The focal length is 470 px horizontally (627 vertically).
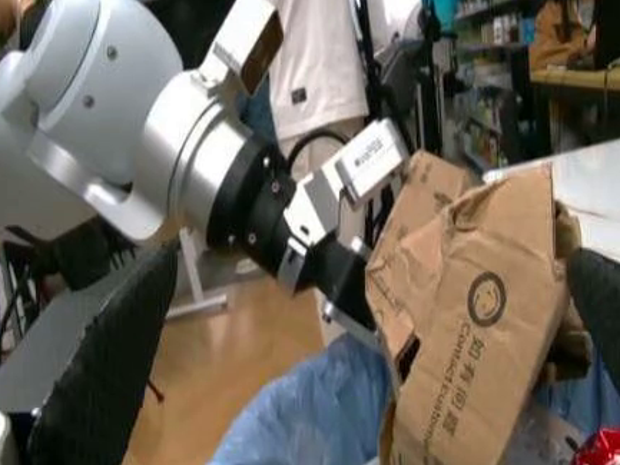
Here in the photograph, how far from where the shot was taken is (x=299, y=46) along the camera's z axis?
1.330 m

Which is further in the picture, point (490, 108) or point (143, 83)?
point (490, 108)

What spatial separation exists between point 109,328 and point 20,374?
0.015 m

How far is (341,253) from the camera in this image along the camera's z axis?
0.937ft

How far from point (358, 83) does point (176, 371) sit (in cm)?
149.0

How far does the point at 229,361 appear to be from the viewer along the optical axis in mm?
2243

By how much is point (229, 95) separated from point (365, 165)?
0.095m

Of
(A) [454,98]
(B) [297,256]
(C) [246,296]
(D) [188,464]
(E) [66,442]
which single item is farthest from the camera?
(A) [454,98]

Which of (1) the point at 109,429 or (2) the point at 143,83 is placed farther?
(2) the point at 143,83

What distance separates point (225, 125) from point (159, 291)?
0.651ft

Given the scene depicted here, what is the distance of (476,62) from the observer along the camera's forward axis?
361.9 cm

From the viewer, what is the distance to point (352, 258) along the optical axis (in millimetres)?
285

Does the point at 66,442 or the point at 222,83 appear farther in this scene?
the point at 222,83

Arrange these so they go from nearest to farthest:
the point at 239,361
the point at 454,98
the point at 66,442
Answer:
the point at 66,442, the point at 239,361, the point at 454,98

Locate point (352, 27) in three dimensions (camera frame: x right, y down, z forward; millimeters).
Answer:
(128, -447, 1366)

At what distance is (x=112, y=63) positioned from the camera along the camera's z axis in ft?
0.928

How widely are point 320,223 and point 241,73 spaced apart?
0.090 m

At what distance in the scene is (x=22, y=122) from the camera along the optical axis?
0.320m

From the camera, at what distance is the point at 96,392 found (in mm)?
81

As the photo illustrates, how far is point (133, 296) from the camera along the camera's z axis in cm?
9.7

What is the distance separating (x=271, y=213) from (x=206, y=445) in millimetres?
1607

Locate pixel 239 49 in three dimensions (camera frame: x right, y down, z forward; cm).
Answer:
(-4.5, -8.8, 30.2)

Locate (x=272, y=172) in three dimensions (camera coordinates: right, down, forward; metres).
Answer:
(-0.023, -0.028, 0.295)
